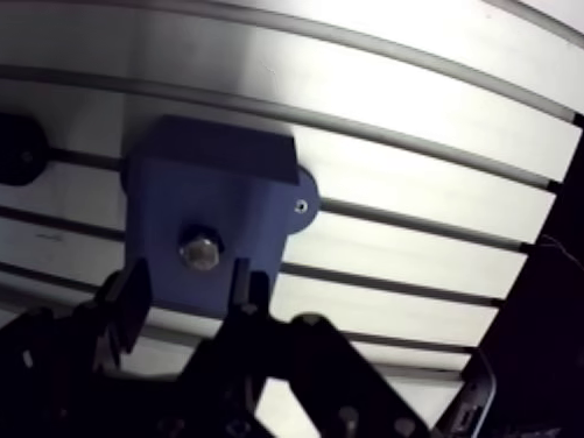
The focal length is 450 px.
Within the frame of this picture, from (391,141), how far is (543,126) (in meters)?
0.104

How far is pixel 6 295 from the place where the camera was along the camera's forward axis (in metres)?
0.297

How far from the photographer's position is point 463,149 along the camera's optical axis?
0.257 metres

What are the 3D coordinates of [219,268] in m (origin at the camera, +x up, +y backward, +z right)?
(-0.023, -0.208, -0.034)

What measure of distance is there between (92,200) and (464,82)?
0.240m

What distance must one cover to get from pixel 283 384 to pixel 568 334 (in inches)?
73.68

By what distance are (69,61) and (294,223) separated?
0.165 meters

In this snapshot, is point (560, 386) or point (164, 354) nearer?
point (164, 354)

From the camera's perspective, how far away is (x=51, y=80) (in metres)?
0.232

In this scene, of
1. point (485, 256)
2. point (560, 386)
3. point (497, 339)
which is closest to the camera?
point (485, 256)

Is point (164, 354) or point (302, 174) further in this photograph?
point (164, 354)

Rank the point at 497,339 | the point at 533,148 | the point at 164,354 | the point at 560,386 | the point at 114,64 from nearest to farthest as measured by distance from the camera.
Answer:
the point at 114,64
the point at 533,148
the point at 164,354
the point at 497,339
the point at 560,386

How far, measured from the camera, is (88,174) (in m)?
0.257

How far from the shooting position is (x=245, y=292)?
15.0cm

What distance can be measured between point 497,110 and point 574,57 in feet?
0.222

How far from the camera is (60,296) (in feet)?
0.991

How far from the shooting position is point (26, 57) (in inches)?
8.65

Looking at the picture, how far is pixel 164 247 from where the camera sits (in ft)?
0.663

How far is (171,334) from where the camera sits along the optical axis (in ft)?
1.044

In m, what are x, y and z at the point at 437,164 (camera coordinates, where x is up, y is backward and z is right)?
(0.033, -0.262, 0.089)

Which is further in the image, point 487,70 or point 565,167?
point 565,167

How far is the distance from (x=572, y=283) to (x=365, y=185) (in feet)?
5.619

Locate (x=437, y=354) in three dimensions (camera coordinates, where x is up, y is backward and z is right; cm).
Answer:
(-10.9, -33.7, 11.9)
